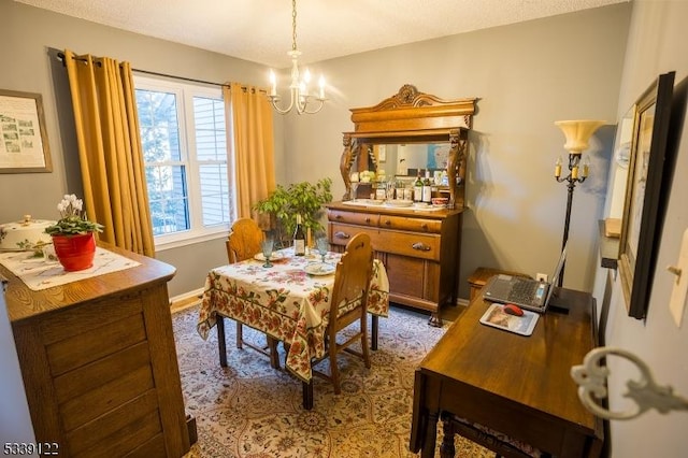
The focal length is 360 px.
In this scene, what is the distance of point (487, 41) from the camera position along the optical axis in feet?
9.90

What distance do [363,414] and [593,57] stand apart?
298 cm

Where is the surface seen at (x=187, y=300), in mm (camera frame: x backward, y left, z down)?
(-3631, 1600, 731)

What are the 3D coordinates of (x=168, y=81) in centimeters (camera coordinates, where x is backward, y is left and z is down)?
(-331, 164, -138)

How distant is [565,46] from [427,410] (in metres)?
2.90

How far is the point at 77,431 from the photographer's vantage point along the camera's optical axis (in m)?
1.35

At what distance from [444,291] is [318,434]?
1730mm

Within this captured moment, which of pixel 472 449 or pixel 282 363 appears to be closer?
pixel 472 449

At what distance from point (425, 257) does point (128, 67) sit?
293 centimetres

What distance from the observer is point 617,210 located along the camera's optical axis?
1.85 meters

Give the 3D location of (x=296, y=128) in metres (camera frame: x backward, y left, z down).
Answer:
(-4.33, 0.58, -1.23)

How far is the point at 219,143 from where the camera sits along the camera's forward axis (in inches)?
152

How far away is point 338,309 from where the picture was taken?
80.7 inches

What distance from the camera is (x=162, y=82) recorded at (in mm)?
3289

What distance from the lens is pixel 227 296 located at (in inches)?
87.5

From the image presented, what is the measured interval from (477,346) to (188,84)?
349 cm

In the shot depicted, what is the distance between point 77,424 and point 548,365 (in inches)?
67.5

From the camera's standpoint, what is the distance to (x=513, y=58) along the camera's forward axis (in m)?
2.94

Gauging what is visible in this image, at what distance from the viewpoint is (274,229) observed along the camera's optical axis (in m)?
4.33

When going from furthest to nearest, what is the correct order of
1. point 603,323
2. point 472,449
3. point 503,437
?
point 472,449, point 603,323, point 503,437

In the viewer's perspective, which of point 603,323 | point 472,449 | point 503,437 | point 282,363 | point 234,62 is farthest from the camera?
point 234,62

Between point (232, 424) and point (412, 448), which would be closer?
point (412, 448)

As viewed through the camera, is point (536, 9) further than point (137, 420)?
Yes
